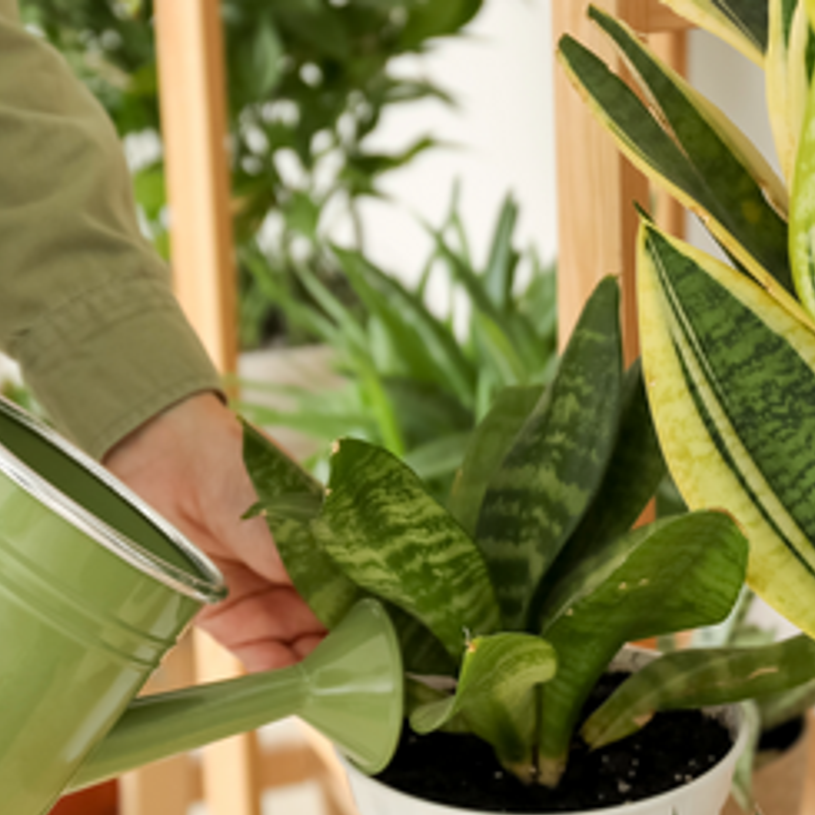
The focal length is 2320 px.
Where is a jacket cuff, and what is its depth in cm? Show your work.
Location: (114, 360)
Edges: (28, 384), (197, 340)
Span in pixels = √((197 - 28)² + (384 - 340)²) = 175 px
True span ≈ 7.6 cm
Depth = focal length · true span / span in pixels = 2320 · 7.6 / 175 = 100.8 cm
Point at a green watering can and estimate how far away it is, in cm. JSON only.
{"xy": [4, 630], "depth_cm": 70.4}
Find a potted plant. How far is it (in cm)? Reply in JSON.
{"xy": [527, 686], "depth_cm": 77.5}
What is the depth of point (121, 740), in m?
0.747
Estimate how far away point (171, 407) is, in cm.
100.3
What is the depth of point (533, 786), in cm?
82.8
